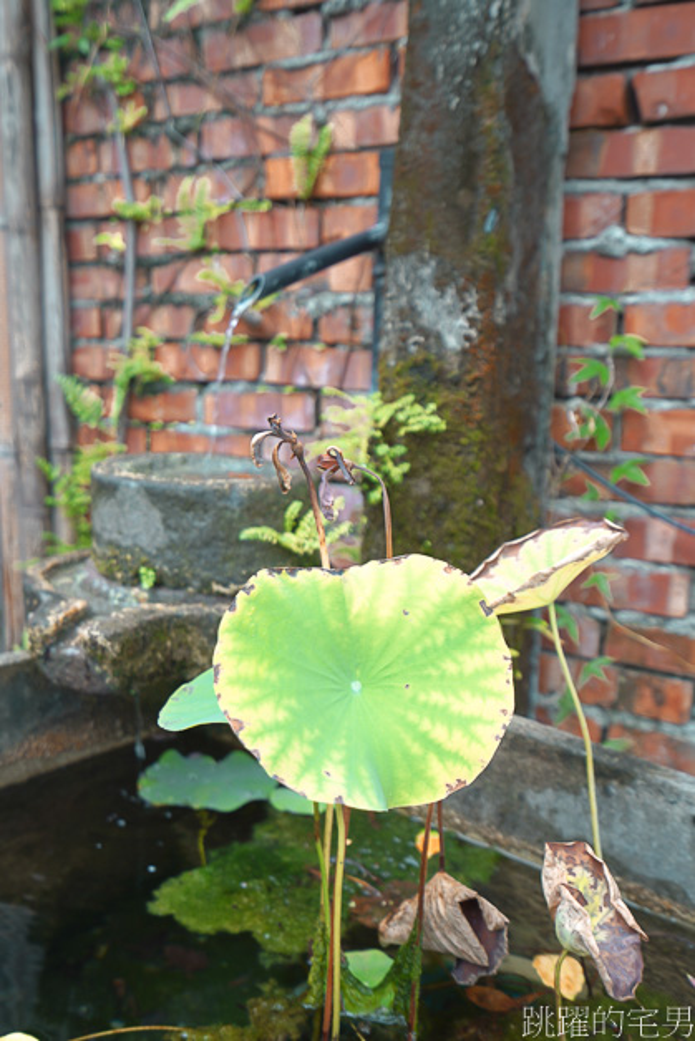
[request] Depth comparison between the red brick at <329, 78> and the lotus stem at <584, 730>: which is farther? Reply in plain English.
[reply] The red brick is farther.
[request] Which of these two is further from the camera: the black metal pipe at <312, 264>, the large green lotus leaf at <367, 682>? Reply in plain English.
[reply] Looks like the black metal pipe.
[request] I'd like the distance from the camera to the spot at pixel <664, 861>. Reply in plain English.
[reply] The depth is 134 cm.
